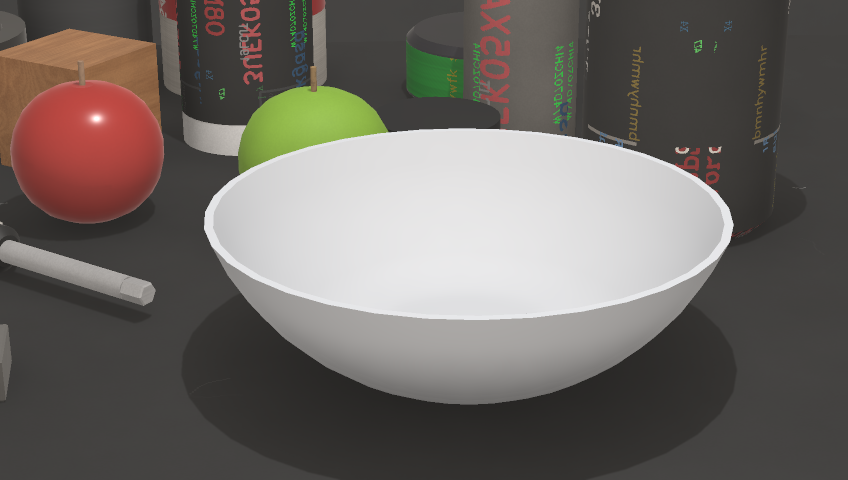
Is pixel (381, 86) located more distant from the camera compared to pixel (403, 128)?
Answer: yep
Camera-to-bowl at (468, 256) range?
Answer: 0.630 meters
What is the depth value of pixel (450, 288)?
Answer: 0.619 meters
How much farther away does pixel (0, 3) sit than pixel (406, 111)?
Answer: 0.559 meters
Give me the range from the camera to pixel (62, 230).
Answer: 0.688 meters
